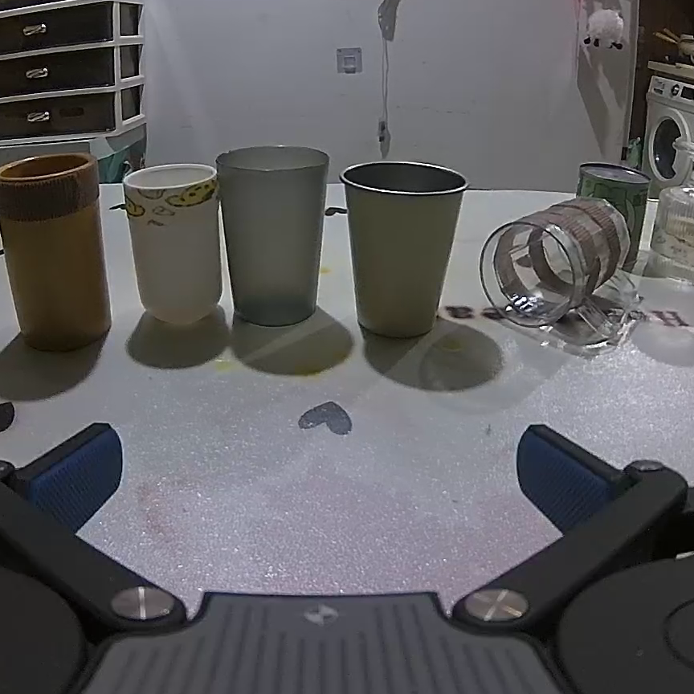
If this photo were flipped horizontally, which side would the brown cup at pixel <46, 198> be on, right or left?
(A) left
(B) right
-> B
To narrow the gap between the white paper cup at pixel <170, 202> and the brown cup at pixel <46, 198> by nudging only the brown cup at pixel <46, 198>, which side of the brown cup at pixel <46, 198> do you touch, left or right, in the camera's view?
(A) left
(B) right
-> A
